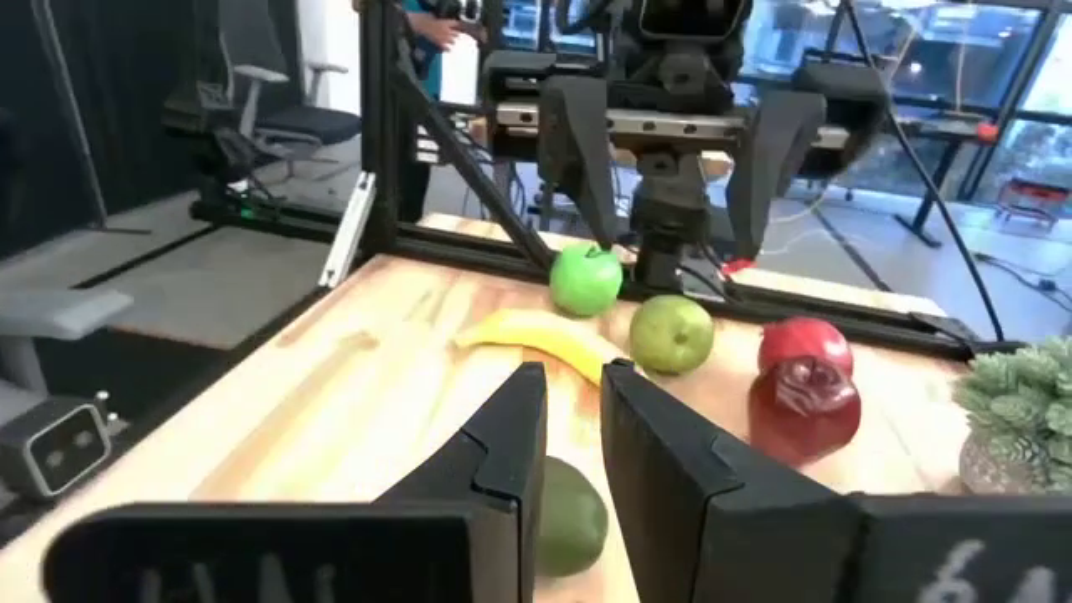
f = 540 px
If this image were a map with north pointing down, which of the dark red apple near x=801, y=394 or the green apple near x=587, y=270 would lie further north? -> the dark red apple
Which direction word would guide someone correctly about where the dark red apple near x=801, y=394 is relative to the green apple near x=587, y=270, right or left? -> right
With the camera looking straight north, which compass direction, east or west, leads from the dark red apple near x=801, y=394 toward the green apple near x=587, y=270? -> west
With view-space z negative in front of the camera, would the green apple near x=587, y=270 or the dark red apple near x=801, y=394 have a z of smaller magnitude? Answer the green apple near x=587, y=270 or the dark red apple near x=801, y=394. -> the dark red apple
